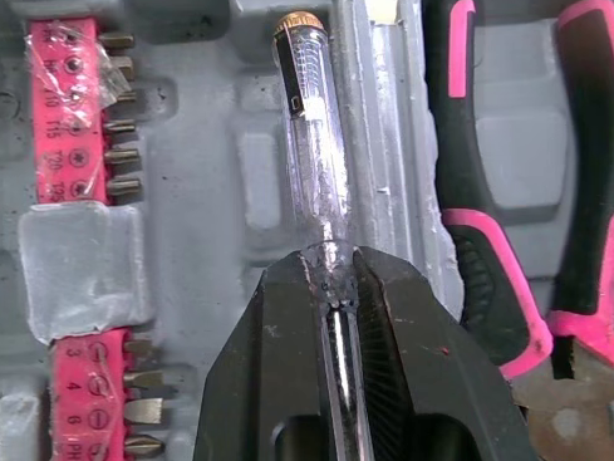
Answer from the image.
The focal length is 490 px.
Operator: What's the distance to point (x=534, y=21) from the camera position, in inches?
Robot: Approximately 5.4 in.
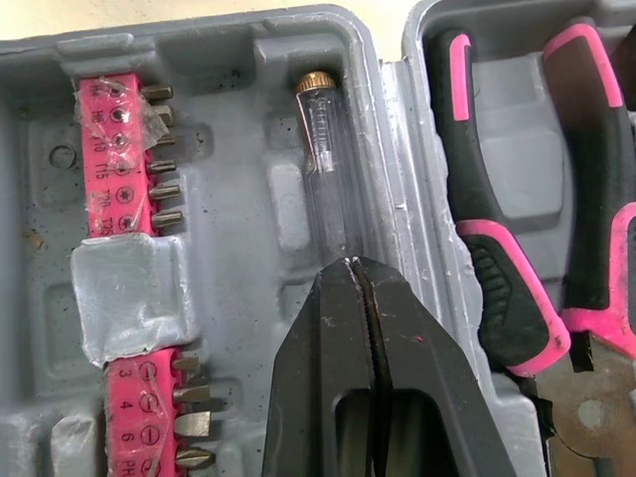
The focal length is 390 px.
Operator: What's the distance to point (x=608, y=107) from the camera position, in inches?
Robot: Approximately 4.3 in.
